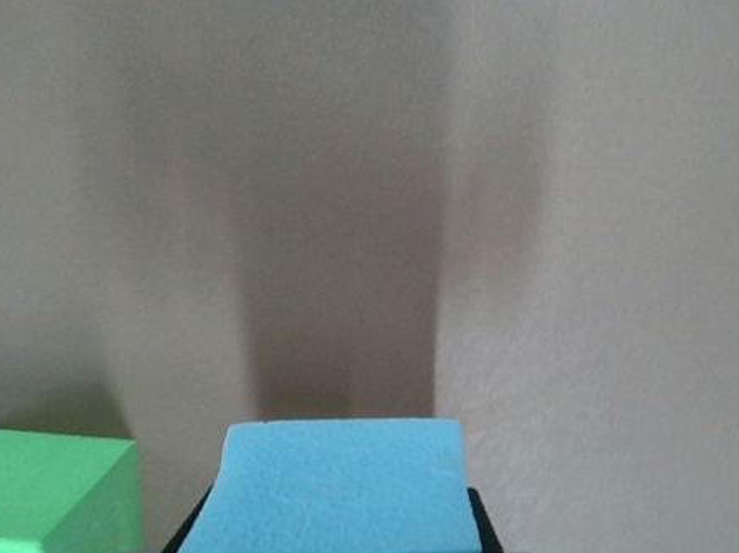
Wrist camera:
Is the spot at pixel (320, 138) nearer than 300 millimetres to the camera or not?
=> yes
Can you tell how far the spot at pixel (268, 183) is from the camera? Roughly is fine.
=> 210 millimetres
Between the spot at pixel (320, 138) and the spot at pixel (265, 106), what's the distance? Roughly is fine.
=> 20 millimetres
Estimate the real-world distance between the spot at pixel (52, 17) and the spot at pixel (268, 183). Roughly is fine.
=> 84 millimetres
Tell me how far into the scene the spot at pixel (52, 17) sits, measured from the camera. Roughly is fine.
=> 205 millimetres
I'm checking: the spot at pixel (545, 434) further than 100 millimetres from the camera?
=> yes
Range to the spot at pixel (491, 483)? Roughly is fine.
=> 224 millimetres
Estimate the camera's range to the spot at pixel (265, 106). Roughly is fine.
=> 205 millimetres
